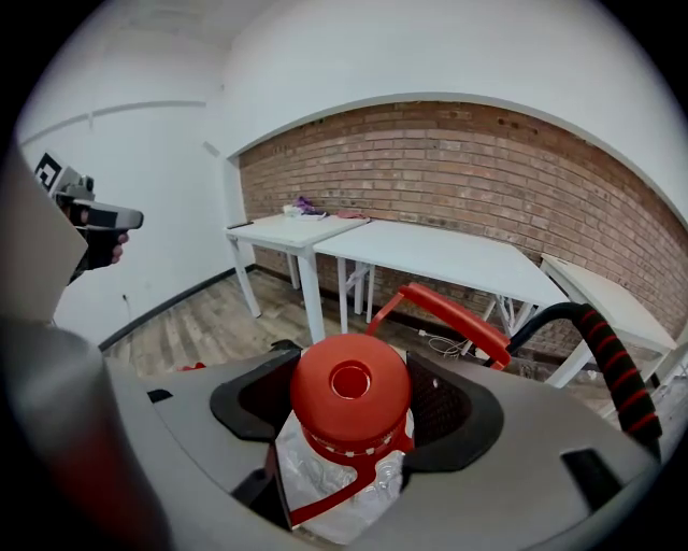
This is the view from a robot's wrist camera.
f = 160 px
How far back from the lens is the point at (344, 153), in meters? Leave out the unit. 0.884
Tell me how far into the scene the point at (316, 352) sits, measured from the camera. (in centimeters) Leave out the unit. 8.6
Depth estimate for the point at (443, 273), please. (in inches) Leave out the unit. 14.4
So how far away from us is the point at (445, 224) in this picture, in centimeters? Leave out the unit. 79.3
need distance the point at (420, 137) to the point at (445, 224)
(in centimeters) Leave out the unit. 48.6
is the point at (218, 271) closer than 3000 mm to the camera Yes.
